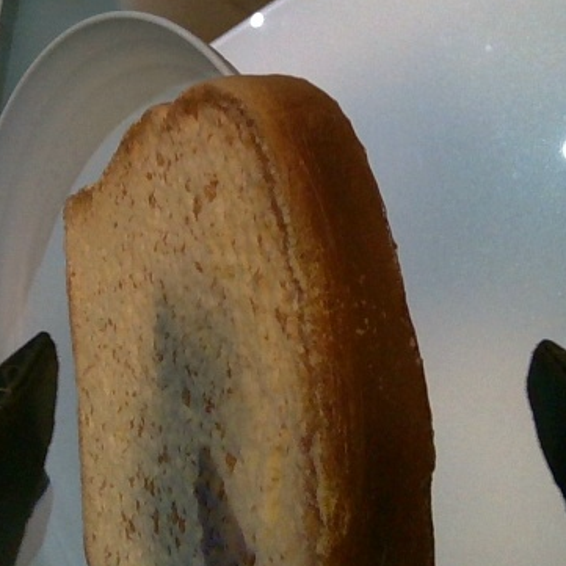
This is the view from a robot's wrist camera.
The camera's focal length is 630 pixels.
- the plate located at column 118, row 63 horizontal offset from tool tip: left: 4.6 cm
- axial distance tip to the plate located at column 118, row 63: 11.2 cm
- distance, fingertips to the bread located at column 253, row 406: 1.4 cm
